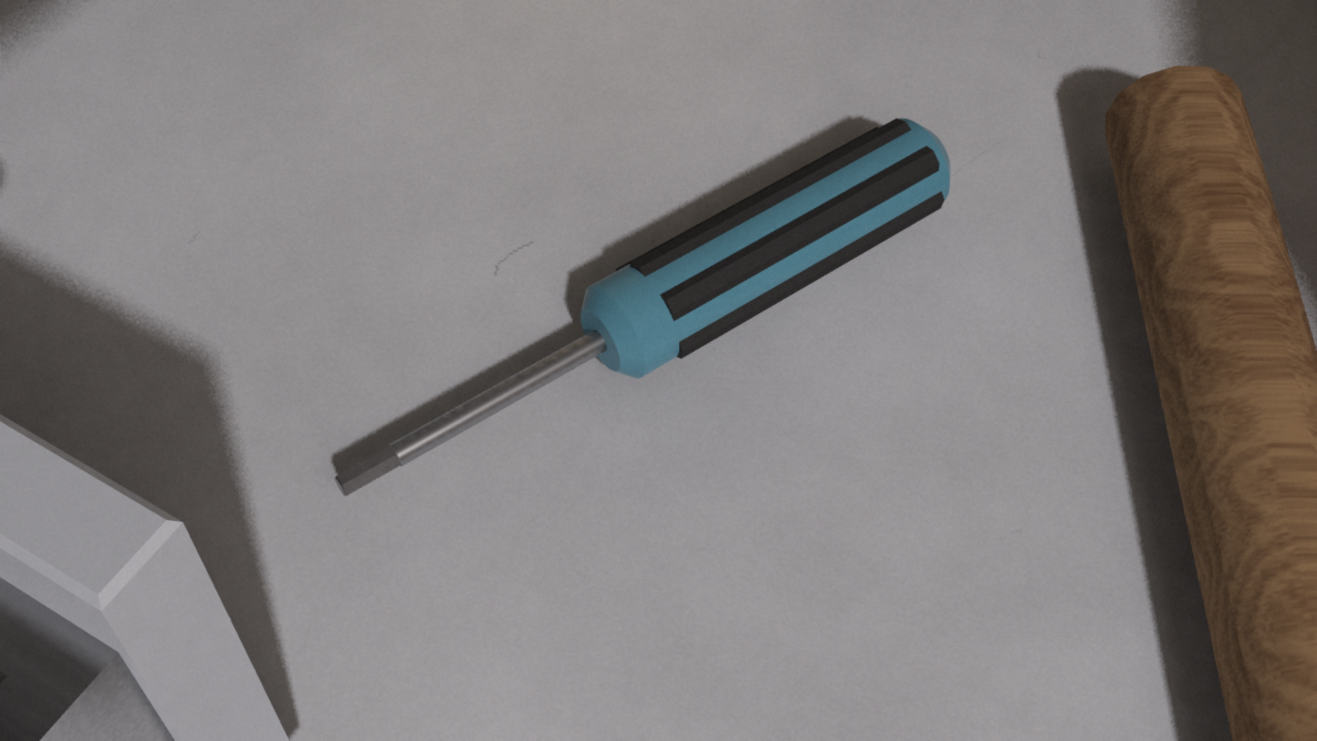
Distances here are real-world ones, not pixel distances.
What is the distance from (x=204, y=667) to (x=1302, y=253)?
0.21 metres

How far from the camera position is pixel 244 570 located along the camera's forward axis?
9.56 inches

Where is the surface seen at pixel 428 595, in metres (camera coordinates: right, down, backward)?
(-0.036, 0.035, -0.240)

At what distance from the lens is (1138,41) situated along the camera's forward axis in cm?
31.6

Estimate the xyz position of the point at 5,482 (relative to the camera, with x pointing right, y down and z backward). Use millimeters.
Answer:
(-68, 12, -160)

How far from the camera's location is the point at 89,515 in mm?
157

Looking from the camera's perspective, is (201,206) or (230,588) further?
(201,206)

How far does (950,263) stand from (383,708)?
12.9cm

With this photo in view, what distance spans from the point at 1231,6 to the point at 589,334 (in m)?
0.16

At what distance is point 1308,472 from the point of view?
22.4 centimetres

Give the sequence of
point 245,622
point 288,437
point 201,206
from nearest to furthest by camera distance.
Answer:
point 245,622
point 288,437
point 201,206

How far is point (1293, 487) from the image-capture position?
8.76 inches

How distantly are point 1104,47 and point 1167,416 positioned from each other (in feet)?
0.33

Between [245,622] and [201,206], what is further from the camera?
[201,206]

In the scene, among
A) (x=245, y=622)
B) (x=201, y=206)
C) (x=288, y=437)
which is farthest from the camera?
(x=201, y=206)

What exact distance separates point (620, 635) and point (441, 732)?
0.03 metres

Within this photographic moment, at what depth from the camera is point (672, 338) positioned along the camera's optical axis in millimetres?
255

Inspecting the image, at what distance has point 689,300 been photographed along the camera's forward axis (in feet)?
0.83

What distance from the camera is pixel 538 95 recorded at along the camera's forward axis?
30.6cm

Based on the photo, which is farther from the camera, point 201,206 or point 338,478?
point 201,206

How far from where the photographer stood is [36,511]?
15.8 centimetres

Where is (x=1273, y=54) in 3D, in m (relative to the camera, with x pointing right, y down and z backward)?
(0.126, -0.065, -0.314)

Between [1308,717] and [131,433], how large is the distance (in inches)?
7.36
